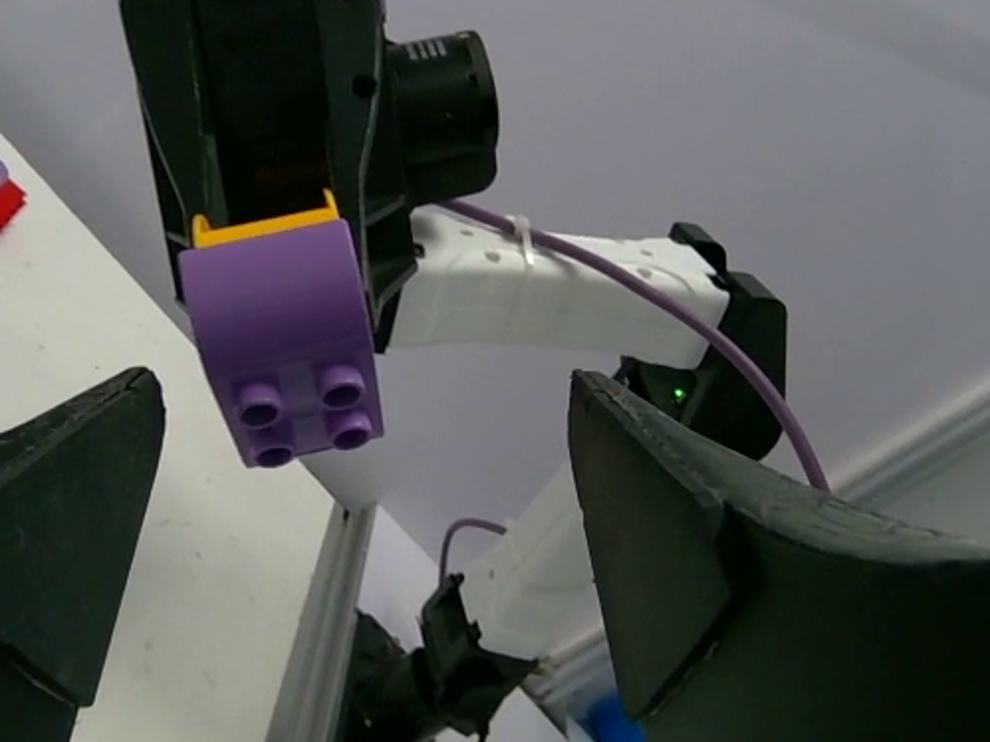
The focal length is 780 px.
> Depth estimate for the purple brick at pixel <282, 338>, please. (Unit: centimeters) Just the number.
14.2
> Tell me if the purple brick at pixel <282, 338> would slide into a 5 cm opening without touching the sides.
yes
